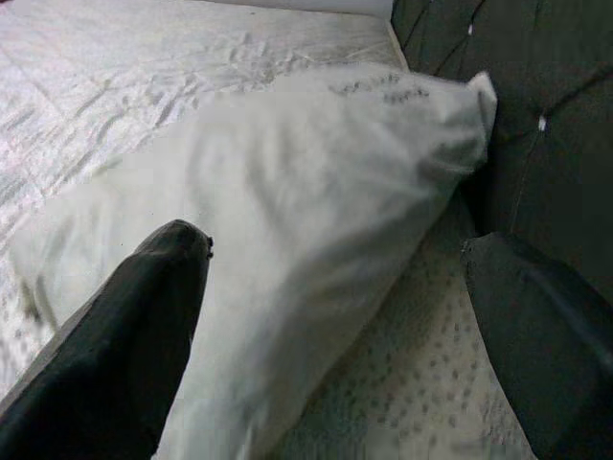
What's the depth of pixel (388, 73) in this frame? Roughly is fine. 0.53 m.
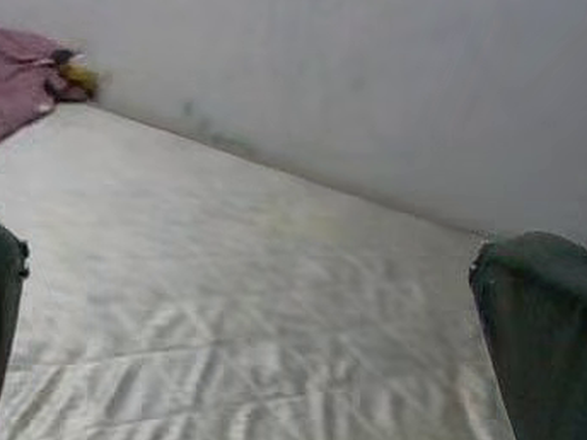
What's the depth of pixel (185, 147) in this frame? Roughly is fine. 1.36 m.
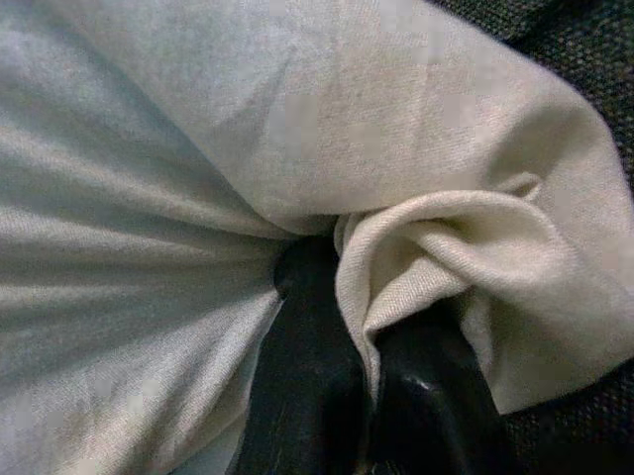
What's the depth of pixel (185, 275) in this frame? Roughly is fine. 0.08 m.
